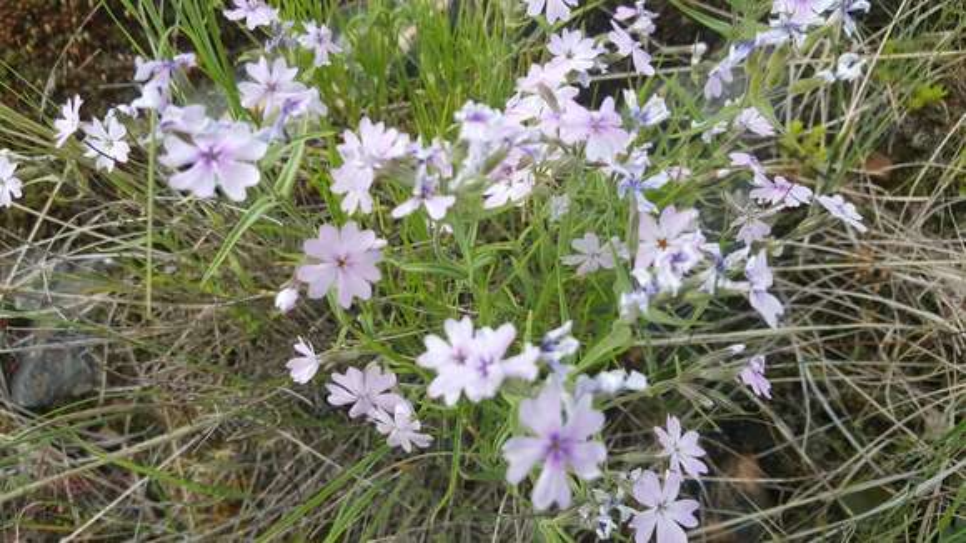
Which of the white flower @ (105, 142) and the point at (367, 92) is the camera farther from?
point at (367, 92)
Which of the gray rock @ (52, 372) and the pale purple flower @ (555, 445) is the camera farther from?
gray rock
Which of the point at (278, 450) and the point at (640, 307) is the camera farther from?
point at (278, 450)
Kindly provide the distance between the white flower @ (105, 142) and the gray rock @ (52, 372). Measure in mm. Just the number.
100
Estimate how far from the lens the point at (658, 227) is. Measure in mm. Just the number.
292
